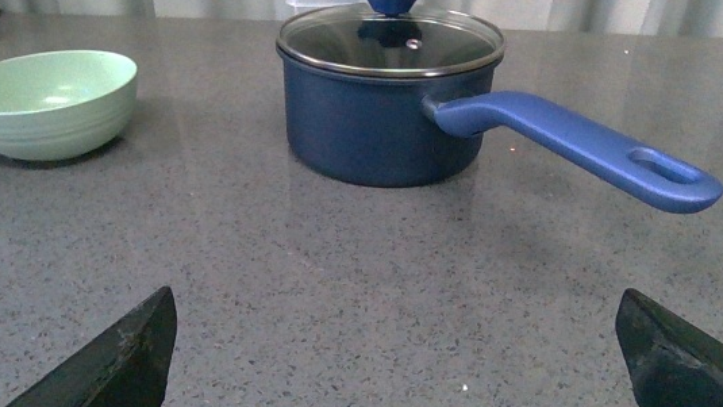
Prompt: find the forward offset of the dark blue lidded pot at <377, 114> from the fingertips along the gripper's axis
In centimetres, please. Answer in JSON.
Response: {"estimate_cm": 25.8}

